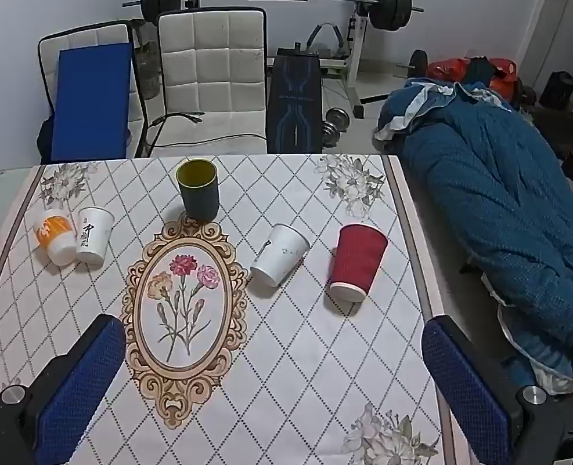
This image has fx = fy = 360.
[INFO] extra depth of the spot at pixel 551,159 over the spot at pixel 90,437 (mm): 917
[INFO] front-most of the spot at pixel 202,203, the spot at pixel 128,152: spot at pixel 202,203
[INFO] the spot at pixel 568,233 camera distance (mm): 1099
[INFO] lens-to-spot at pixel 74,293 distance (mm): 544
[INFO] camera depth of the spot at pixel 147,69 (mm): 1979
